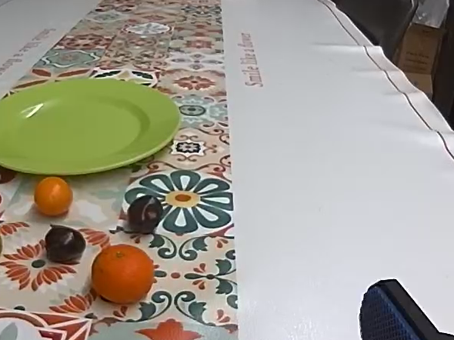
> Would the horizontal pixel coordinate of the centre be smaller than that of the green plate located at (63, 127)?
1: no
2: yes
1: no
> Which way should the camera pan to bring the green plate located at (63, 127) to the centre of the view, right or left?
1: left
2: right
1: left
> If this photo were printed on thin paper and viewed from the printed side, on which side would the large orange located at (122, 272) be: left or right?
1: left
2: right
1: left
